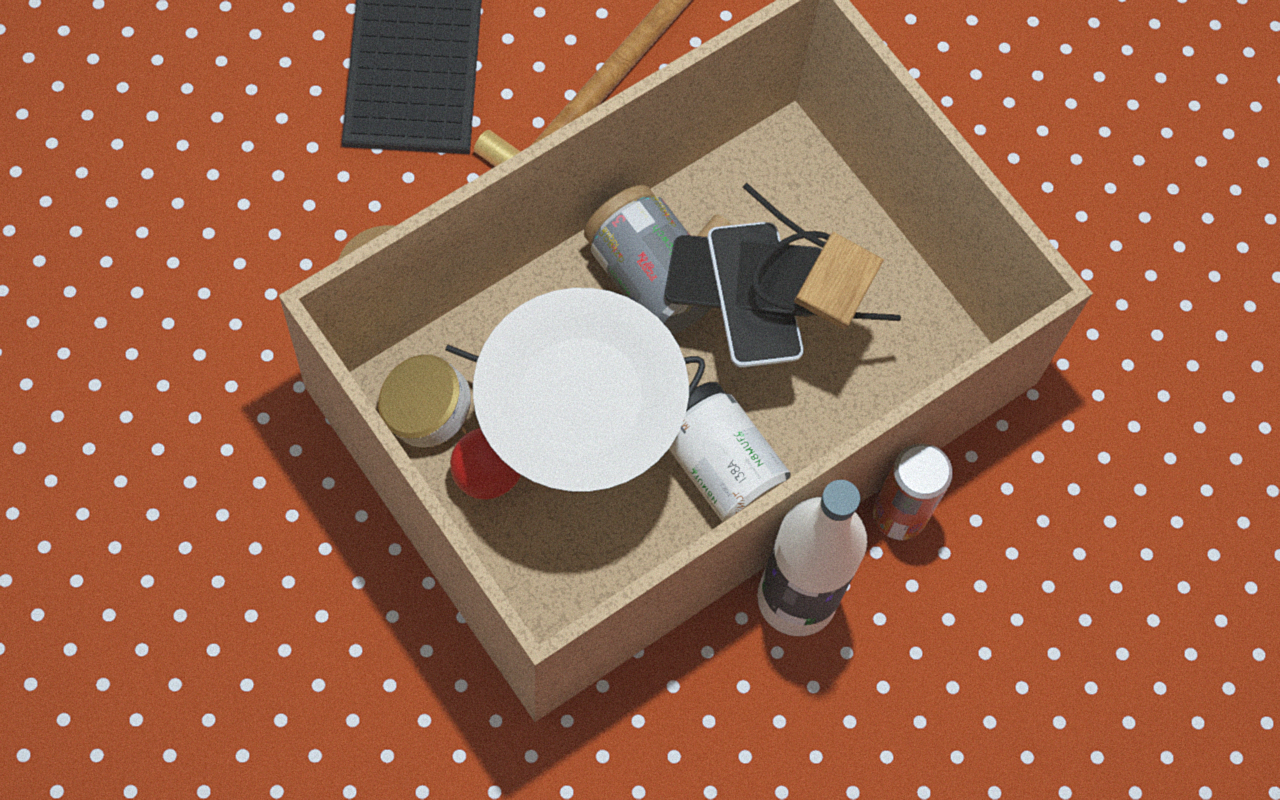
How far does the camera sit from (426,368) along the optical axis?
197.0 centimetres

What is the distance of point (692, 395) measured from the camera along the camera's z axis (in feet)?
6.38

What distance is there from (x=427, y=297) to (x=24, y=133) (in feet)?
1.54

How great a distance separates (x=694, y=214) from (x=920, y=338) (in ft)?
0.85

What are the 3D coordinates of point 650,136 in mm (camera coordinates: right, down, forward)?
(10, -254, 1992)

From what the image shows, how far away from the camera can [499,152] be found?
6.848 feet

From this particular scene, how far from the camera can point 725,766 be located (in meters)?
1.90

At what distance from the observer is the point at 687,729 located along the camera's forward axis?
75.25 inches

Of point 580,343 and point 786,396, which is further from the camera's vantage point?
point 786,396

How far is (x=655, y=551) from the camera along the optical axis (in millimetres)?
1968

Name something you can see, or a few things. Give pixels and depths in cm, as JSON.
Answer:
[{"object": "can", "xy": [424, 400], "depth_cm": 195.8}]

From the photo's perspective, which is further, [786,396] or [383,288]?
[786,396]

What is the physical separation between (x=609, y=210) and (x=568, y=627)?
0.47 metres

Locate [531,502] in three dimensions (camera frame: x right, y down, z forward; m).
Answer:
(-0.104, 0.098, 1.980)

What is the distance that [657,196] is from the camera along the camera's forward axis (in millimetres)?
2103

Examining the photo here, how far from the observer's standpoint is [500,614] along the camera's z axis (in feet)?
5.63

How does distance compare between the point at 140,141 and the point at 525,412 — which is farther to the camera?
the point at 140,141

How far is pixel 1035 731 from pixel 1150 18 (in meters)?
0.79
